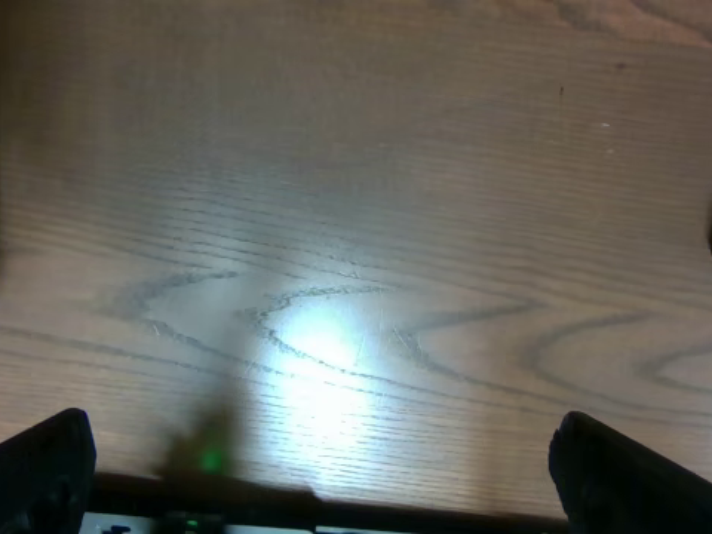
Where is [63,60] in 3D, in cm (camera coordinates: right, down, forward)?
(-18.1, -12.7, 28.2)

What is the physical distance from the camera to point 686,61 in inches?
12.41

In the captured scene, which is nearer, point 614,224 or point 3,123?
point 3,123

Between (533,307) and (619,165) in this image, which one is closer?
(619,165)

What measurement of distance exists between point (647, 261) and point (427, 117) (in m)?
0.192

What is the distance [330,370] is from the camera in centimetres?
36.8

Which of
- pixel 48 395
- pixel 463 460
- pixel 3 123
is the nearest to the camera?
pixel 3 123

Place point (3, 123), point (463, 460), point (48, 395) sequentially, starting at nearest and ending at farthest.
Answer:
1. point (3, 123)
2. point (48, 395)
3. point (463, 460)

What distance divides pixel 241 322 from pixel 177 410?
0.093 meters

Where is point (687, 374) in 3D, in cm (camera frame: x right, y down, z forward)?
(25.8, 8.4, 39.5)

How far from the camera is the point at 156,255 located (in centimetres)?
32.7

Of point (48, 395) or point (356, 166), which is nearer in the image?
point (356, 166)

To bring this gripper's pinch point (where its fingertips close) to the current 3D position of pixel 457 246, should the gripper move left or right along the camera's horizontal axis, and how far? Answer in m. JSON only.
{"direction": "right", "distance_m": 0.078}

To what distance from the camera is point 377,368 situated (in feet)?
1.217

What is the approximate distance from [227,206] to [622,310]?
0.297 meters

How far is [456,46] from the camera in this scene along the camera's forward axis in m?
0.300

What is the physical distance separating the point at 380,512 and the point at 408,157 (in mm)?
301

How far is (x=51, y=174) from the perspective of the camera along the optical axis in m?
0.303

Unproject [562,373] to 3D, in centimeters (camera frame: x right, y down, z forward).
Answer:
(15.9, 8.2, 38.5)

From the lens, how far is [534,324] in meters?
0.369

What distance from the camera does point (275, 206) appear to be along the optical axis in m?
0.323

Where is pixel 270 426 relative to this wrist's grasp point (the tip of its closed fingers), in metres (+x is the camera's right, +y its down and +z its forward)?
(-0.061, 0.094, 0.286)

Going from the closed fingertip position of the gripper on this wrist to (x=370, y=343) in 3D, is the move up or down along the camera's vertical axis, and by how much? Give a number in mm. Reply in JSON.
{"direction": "down", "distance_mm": 23}

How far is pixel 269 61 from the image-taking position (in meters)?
0.293

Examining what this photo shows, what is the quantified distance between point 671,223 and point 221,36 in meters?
0.326

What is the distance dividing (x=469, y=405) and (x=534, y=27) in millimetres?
271

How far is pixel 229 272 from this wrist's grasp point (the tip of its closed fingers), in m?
0.256
